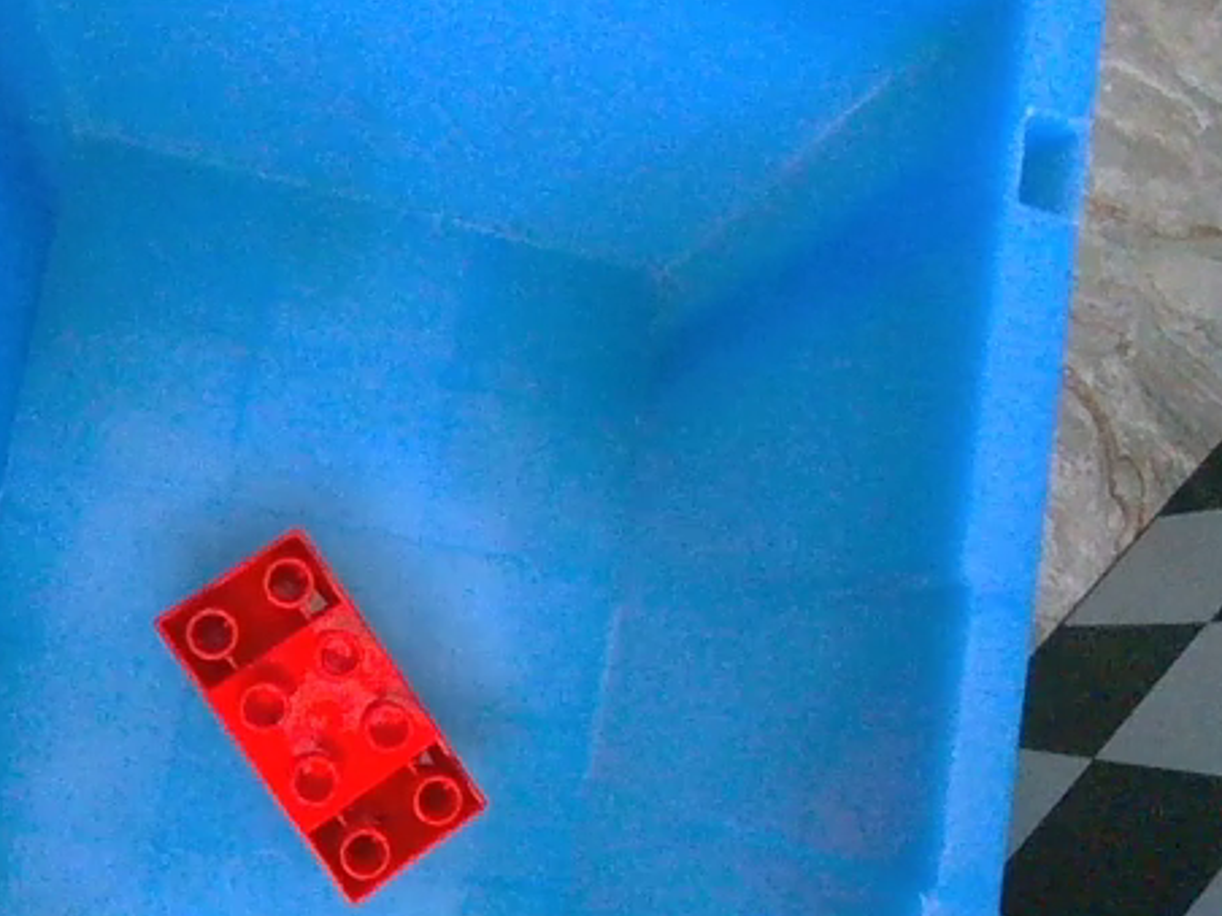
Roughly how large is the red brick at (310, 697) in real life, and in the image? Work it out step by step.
True size ≈ 6.3 cm
Opposite edges: (226, 574), (418, 856)
Size in pixels = √((418 − 226)² + (856 − 574)²) = 341 px
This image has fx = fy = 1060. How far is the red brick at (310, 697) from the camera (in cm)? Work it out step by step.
Distance = focal length × true size / size in pixels = 1060 × 6.3 / 341 = 19.6 cm
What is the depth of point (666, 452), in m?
0.217
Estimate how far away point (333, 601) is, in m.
0.198
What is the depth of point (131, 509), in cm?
20.5
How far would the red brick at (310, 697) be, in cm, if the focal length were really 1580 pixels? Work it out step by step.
Distance = focal length × true size / size in pixels = 1580 × 6.3 / 341 = 29.2 cm
